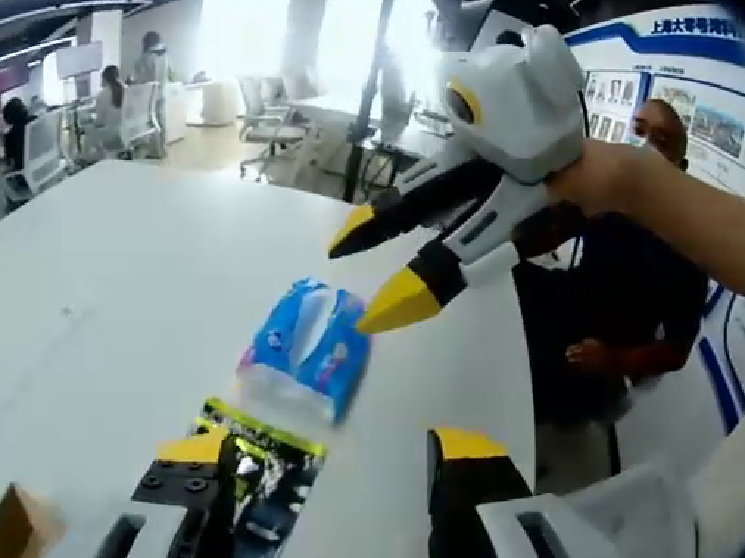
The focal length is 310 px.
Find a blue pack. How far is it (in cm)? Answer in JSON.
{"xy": [329, 371], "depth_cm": 26.3}
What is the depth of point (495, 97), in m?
0.109
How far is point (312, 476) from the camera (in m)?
0.231
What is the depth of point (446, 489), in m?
0.071
